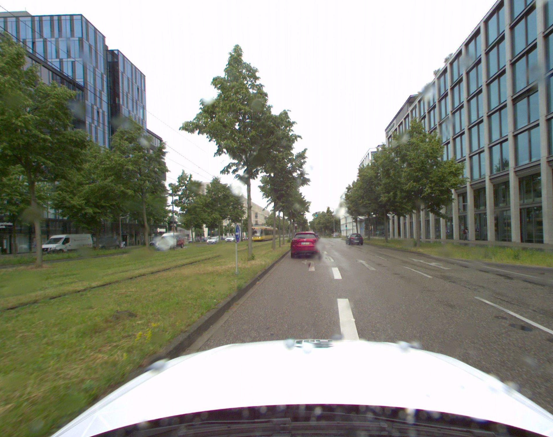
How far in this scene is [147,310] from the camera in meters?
5.42

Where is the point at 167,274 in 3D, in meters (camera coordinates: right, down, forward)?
(-4.19, 2.21, 11.47)

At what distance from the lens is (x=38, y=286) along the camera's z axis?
31.5ft

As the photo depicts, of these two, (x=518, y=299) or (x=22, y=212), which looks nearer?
(x=518, y=299)

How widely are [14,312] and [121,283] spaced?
11.3 feet

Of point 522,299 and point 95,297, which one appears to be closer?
point 522,299

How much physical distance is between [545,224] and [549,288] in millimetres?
21681

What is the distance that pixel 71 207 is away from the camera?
32.7m

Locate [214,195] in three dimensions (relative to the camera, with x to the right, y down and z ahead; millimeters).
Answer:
(-9241, -3354, 44865)

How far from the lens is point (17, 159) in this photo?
1555 centimetres

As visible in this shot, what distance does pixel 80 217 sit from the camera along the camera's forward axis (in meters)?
35.1

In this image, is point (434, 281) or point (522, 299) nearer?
point (522, 299)

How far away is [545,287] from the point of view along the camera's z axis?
6.76 metres

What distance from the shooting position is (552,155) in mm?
21101

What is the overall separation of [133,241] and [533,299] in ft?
238

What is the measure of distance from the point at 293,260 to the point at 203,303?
11.2 metres

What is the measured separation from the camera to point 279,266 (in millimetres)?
13354

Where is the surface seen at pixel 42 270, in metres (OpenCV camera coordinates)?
(-11.93, 2.69, 15.82)

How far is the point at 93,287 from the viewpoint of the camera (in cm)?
901

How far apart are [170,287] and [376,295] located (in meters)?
5.43

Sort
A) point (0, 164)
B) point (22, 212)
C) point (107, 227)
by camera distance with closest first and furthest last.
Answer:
point (0, 164), point (22, 212), point (107, 227)

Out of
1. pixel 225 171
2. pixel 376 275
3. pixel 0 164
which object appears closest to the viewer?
pixel 376 275

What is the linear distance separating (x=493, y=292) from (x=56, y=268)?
20225 millimetres
